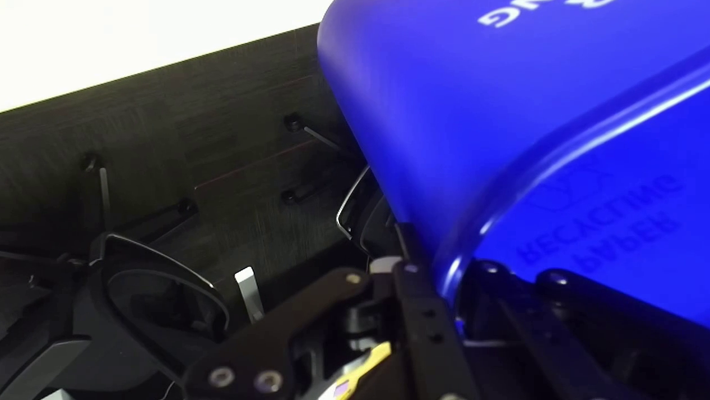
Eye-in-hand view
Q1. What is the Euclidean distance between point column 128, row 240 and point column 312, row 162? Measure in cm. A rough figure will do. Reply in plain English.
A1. Measured point to point, point column 128, row 240 and point column 312, row 162 are 86 centimeters apart.

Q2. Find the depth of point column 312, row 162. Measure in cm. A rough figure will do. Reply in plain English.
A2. The distance from the camera to point column 312, row 162 is 181 centimeters.

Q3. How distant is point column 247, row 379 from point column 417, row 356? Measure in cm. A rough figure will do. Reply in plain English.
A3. The distance separating point column 417, row 356 and point column 247, row 379 is roughly 3 centimeters.

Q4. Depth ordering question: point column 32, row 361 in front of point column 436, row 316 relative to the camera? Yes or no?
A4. no

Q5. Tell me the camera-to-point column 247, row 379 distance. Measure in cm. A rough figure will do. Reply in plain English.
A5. From the viewpoint of this photo, point column 247, row 379 is 8 centimeters away.

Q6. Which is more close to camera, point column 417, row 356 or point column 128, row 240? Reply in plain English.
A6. Comparing point column 417, row 356 with point column 128, row 240, the nearer to the camera is point column 417, row 356.

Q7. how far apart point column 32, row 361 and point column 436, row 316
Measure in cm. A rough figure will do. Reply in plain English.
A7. The Euclidean distance from point column 32, row 361 to point column 436, row 316 measures 114 centimeters.

